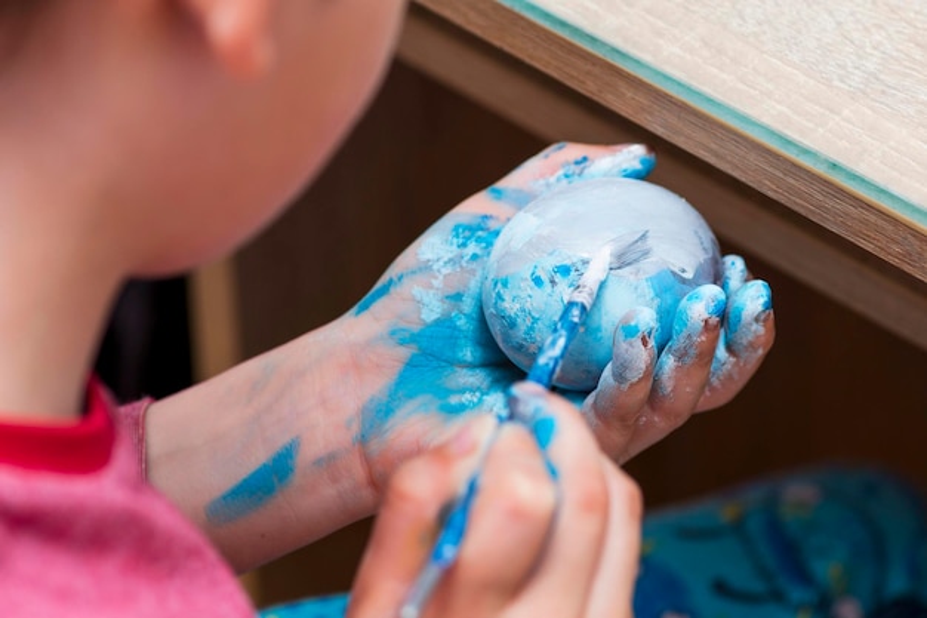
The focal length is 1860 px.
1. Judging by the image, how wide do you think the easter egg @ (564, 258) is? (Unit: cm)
~8 cm
